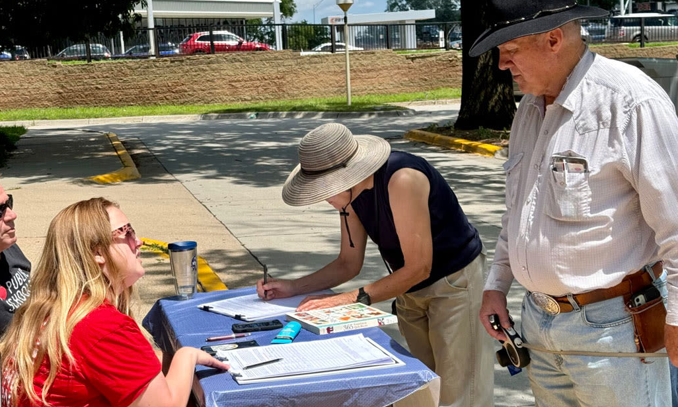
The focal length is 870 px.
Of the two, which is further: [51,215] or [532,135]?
[51,215]

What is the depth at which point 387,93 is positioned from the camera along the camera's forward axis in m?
32.6

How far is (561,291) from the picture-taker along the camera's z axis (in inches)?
103

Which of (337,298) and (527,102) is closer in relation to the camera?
(527,102)

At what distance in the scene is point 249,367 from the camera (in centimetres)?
286

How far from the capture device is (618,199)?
253cm

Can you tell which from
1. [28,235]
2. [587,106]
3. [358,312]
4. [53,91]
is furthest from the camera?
[53,91]

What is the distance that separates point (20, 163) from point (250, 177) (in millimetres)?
4733

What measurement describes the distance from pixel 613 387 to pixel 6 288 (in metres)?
2.60

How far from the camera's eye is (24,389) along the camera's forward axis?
8.63 feet

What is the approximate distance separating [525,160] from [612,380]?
0.74m

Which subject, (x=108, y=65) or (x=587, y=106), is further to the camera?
(x=108, y=65)

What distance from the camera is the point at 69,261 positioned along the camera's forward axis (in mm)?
2754

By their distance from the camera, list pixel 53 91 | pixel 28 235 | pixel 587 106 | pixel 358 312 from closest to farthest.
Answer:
pixel 587 106, pixel 358 312, pixel 28 235, pixel 53 91

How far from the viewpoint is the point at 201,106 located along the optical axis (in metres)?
29.9

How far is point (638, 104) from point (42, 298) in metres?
1.91

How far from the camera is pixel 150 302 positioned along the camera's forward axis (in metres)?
6.40

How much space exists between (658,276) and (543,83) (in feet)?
2.25

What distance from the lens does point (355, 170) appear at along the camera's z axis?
342cm

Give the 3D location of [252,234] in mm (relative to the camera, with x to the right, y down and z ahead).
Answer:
(-895, 320, 8905)

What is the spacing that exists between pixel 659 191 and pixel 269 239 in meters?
6.46

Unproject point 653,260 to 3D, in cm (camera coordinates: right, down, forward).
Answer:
(95, 17, 263)

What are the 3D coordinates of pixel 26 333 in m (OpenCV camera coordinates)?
(-0.98, 0.41, 2.69)
